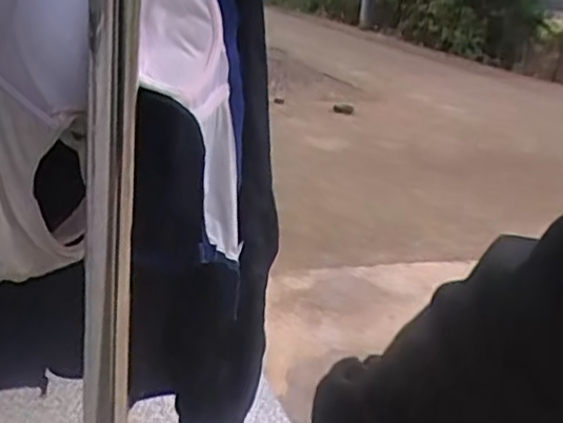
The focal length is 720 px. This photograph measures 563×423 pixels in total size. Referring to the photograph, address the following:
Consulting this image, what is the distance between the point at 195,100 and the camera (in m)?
0.711

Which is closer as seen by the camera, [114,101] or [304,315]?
[114,101]

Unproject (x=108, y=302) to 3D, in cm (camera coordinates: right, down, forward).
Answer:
(-17.2, 9.1, 71.8)

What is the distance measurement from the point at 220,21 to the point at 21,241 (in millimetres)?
317

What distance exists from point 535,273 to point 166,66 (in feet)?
1.519

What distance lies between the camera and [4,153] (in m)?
0.733

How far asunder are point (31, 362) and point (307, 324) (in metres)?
1.763

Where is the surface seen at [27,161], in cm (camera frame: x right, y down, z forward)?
(-26.2, -5.2, 74.0)

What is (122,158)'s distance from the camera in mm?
665

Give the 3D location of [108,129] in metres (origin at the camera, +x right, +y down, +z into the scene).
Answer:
(-0.159, -0.075, 0.656)

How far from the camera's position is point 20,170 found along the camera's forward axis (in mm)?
743

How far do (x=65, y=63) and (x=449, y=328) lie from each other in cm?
50.7

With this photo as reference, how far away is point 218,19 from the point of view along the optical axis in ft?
2.370

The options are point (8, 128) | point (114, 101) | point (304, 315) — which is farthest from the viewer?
point (304, 315)

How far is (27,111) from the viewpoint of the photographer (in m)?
0.713

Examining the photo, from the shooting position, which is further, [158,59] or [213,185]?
[213,185]

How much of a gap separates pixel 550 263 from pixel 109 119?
0.439 m

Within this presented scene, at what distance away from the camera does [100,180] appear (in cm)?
67.4

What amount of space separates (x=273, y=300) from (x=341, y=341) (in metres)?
0.295

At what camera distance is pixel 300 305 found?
9.147 ft

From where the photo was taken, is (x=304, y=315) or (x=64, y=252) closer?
(x=64, y=252)

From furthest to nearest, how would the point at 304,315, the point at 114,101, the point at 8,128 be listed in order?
the point at 304,315 > the point at 8,128 > the point at 114,101

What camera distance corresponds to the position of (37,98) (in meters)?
0.706
